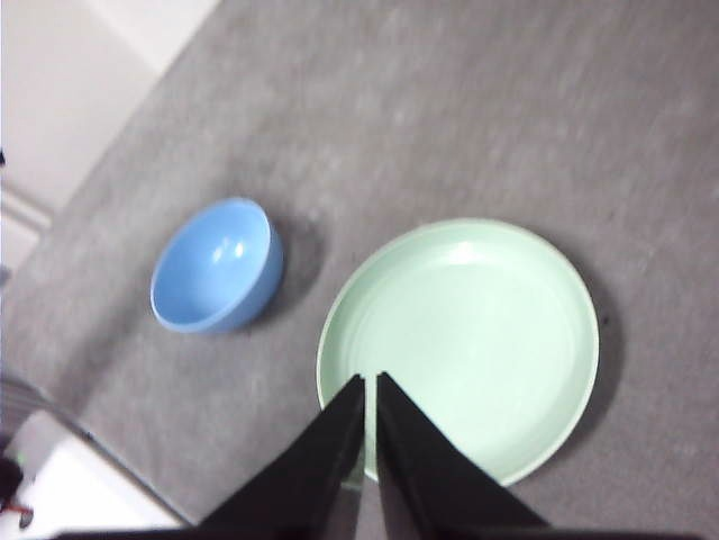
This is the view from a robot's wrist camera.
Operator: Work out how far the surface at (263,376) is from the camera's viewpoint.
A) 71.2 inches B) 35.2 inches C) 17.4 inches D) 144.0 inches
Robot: C) 17.4 inches
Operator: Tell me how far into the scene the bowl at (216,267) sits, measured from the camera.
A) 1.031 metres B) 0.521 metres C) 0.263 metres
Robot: B) 0.521 metres
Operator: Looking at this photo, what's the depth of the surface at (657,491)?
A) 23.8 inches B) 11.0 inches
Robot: B) 11.0 inches
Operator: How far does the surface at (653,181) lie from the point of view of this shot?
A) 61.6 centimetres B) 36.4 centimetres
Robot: B) 36.4 centimetres
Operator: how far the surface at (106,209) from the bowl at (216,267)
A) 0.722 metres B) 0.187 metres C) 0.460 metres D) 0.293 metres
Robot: D) 0.293 metres
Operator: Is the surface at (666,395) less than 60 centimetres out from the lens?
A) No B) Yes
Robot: B) Yes
